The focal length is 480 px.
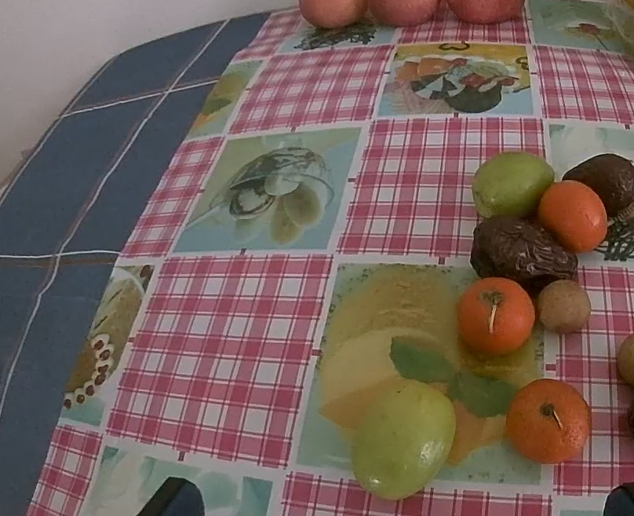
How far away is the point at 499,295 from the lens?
201 mm

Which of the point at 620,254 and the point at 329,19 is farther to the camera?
the point at 329,19

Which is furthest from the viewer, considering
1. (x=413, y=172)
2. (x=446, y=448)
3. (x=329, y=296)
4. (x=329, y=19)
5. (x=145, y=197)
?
(x=329, y=19)

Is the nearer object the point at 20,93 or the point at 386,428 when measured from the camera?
the point at 386,428

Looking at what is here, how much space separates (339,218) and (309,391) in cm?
11.2

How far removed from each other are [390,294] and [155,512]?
188 millimetres

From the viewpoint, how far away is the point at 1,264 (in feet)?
1.330

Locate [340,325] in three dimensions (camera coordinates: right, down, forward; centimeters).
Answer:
(1.2, 3.5, 25.1)

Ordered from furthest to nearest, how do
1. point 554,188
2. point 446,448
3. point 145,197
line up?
point 145,197 > point 554,188 > point 446,448

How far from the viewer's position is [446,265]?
25.5 centimetres

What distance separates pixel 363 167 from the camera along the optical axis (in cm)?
32.0

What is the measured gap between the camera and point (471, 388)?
210 millimetres

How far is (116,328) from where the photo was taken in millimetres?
300

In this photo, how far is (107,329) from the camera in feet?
0.990

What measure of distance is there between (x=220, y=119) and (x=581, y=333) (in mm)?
335

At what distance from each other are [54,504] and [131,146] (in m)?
0.325

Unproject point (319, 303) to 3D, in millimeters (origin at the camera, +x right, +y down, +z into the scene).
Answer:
(1, 25, 263)

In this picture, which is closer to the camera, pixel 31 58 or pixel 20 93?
pixel 31 58

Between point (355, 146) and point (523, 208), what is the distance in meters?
0.137

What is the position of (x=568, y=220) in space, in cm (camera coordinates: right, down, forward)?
(12.4, -2.3, 21.8)

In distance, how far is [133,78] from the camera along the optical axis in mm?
557

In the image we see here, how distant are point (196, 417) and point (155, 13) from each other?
579mm

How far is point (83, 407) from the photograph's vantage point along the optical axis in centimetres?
27.1
